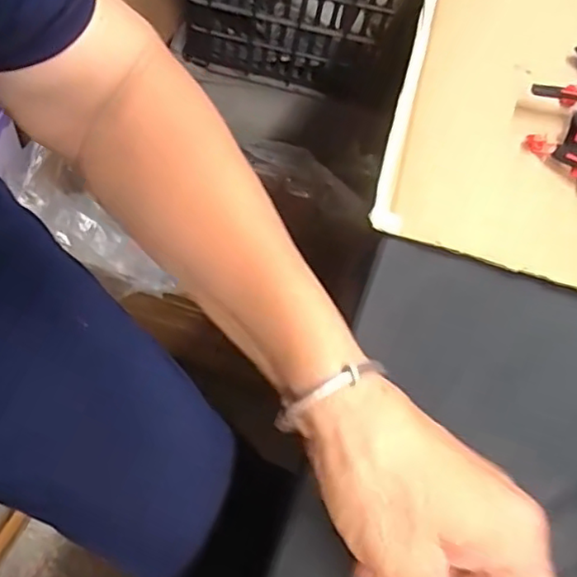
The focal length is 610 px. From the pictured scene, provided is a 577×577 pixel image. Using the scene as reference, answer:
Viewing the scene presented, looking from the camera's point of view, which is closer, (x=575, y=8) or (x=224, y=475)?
(x=224, y=475)

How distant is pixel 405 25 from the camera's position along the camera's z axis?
0.764m

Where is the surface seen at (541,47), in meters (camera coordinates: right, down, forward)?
(0.188, -0.185, 0.483)

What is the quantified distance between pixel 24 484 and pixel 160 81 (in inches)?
11.65

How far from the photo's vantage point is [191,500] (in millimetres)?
432

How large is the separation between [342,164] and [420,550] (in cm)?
71.8

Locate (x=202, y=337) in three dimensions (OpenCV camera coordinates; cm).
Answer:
(-12.2, 6.6, 82.4)

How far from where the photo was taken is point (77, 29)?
0.258 m

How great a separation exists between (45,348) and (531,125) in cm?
38.2

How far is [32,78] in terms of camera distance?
271 millimetres

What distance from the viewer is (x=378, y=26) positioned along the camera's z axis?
772mm

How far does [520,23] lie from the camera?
19.43 inches

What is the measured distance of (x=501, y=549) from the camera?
23.7cm

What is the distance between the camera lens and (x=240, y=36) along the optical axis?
826 mm

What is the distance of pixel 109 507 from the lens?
0.422 metres

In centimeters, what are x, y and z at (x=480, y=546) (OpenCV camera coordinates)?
(6.7, 9.3, 23.6)

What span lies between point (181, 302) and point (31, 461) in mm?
416

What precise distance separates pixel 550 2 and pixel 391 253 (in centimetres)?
27.6

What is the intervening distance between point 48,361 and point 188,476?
13.1 centimetres
